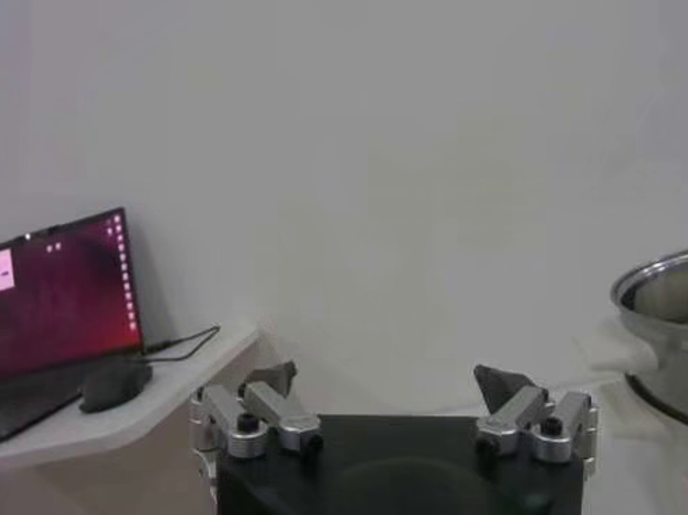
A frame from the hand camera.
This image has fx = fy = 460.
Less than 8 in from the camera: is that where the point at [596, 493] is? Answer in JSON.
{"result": false}
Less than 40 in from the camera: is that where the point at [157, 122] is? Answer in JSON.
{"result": true}
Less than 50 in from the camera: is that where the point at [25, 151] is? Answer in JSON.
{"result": true}
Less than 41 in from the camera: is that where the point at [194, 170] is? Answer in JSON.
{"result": true}
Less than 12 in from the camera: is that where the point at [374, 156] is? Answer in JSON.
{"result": false}
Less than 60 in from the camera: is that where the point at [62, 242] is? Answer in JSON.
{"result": true}
